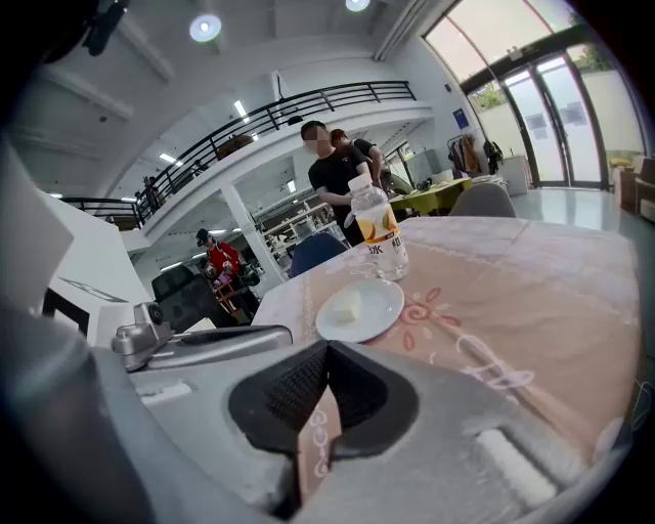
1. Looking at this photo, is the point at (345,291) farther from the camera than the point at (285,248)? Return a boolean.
False
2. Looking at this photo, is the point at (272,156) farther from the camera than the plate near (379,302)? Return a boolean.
True
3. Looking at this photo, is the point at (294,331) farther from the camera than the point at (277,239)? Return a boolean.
False
